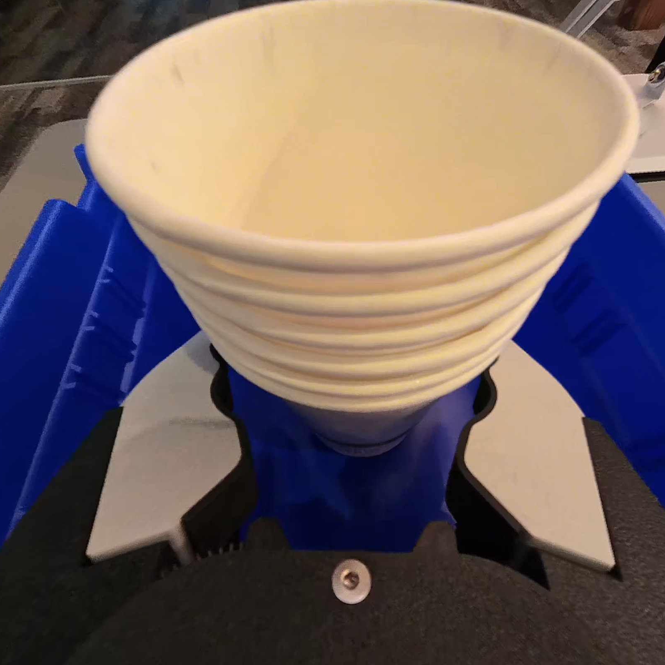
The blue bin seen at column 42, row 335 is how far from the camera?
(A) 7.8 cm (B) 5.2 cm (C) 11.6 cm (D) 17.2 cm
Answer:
C
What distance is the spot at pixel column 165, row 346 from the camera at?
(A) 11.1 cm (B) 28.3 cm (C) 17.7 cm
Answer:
C
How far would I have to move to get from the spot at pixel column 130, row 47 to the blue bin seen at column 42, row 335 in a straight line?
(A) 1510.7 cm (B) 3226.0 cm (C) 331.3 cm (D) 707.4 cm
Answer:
C
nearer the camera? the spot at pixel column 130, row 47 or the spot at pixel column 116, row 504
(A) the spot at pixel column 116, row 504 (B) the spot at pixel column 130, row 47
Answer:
A
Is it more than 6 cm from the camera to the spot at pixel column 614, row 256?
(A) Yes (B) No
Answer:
A
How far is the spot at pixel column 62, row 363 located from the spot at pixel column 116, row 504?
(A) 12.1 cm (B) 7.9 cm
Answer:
B
